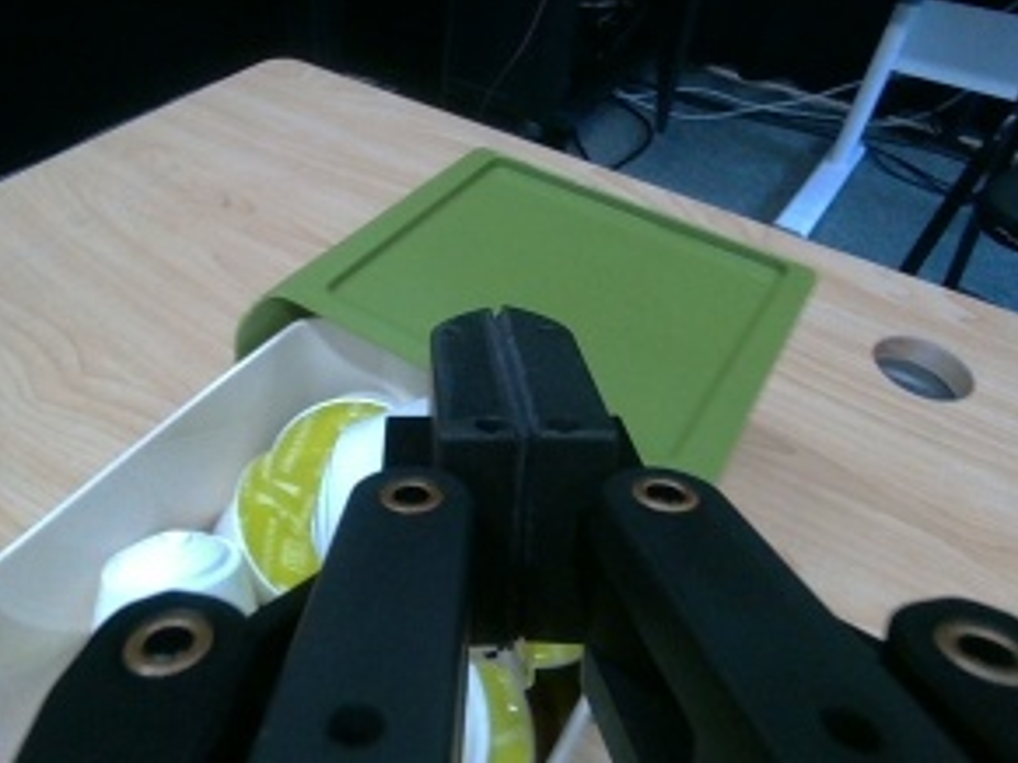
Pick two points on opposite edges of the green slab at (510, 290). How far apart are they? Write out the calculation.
Physical span ≈ 13.9 cm
Opposite edges: (338, 245), (770, 360)
Span in the image = √((770 − 338)² + (360 − 245)²) = 447 px
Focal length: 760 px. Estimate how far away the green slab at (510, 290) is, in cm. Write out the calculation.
Depth = focal length × physical span ÷ span in the image = 760 × 13.9 ÷ 447 = 23.6 cm
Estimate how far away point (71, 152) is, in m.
0.547
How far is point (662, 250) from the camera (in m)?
0.267
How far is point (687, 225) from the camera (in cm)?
27.2
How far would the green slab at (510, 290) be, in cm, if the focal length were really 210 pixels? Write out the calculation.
Depth = focal length × physical span ÷ span in the image = 210 × 13.9 ÷ 447 = 6.5 cm
